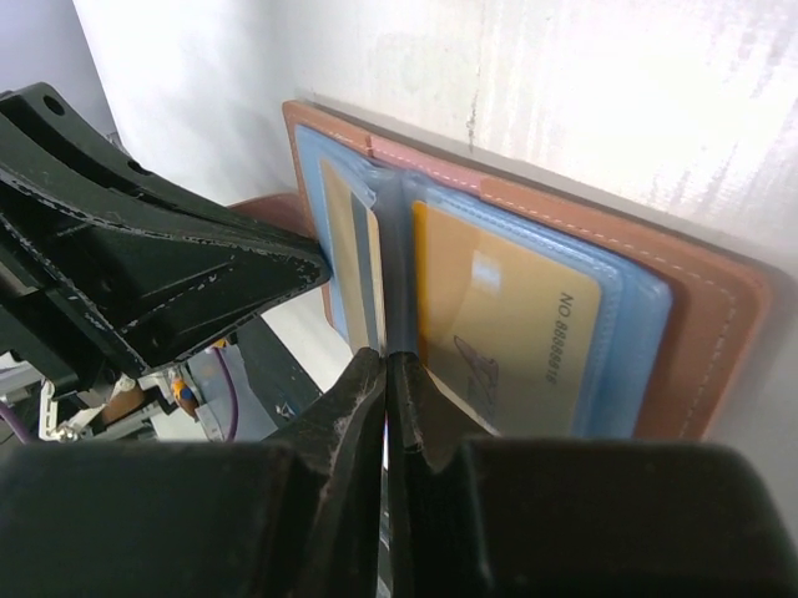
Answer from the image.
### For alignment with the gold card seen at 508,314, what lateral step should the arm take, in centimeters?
right 3.0 centimeters

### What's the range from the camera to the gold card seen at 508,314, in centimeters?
around 11.9 centimeters

